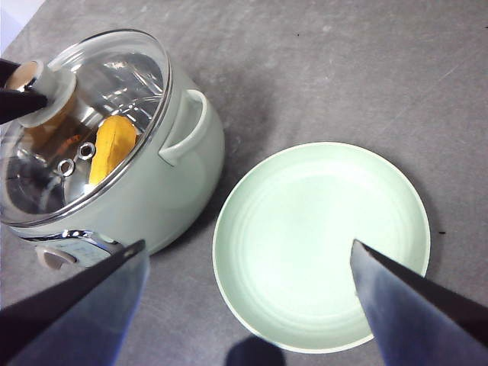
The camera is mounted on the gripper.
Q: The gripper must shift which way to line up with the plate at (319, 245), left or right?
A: right
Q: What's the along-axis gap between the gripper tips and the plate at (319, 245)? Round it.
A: 0.18 m
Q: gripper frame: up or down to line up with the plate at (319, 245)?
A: down
